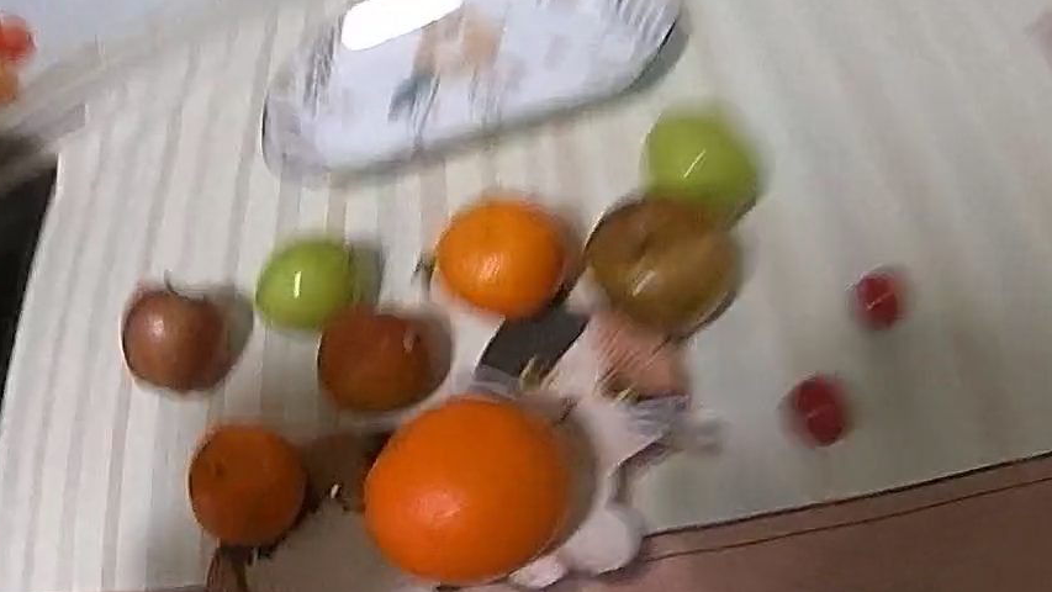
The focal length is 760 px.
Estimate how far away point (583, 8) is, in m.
0.456
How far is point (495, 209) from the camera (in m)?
0.358
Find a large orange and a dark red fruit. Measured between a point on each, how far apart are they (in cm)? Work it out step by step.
Large orange: at (468, 493), depth ≈ 28.9 cm
Dark red fruit: at (817, 403), depth ≈ 30.8 cm
Offset in the image plane ≈ 15.1 cm
Depth offset = 30.8 − 28.9 = 1.9 cm
Total distance = √(offset in the image plane² + depth offset²) = √(15.1² + 1.9²) = 15.2 cm
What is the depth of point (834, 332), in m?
0.336
